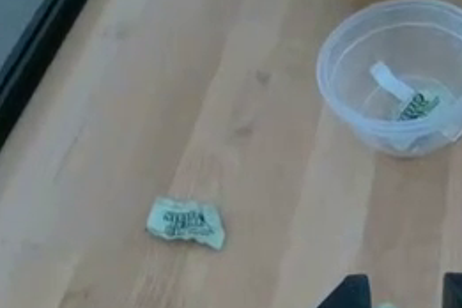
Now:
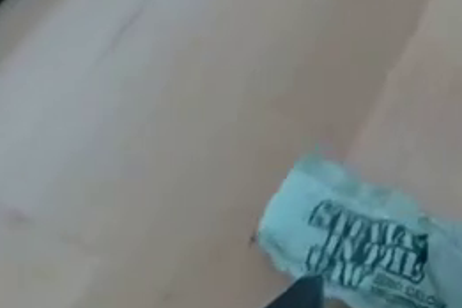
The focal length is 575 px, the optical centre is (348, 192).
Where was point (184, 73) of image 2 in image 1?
[101, 181]
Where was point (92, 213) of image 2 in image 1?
[76, 241]
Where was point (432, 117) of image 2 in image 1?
[198, 180]
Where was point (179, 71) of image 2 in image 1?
[99, 181]
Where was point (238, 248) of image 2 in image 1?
[136, 239]
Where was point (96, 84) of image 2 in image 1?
[62, 192]
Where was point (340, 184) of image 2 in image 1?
[168, 209]
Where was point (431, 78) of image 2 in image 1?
[196, 167]
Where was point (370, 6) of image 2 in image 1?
[172, 142]
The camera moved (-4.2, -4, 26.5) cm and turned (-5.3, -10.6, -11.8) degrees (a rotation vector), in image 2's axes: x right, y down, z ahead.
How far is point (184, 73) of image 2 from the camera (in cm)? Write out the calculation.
Same point in image 1: (101, 181)
Lens distortion: small
Without the rotation = (101, 181) rotated by (5.3, 10.6, 11.8) degrees = (229, 93)
Shift in x = 229 - 184 = 45 px
Pixels from centre = 229 - 348 = -119 px
Depth = (focal length * move right - pixels from centre * move ahead) / shift = (575 * (-4.2) - (-119) * 26.5) / 45 = (-2415 - (-3153.5)) / 45 = 738.5 / 45 = 16.4 cm
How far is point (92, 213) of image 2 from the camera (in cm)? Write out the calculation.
Same point in image 1: (76, 241)
Lens distortion: small
Without the rotation = (76, 241) rotated by (5.3, 10.6, 11.8) degrees = (198, 144)
Shift in x = 198 - 92 = 106 px
Pixels from centre = 198 - 348 = -150 px
Depth = (focal length * move right - pixels from centre * move ahead) / shift = (575 * (-4.2) - (-150) * 26.5) / 106 = (-2415 - (-3975)) / 106 = 1560 / 106 = 14.7 cm
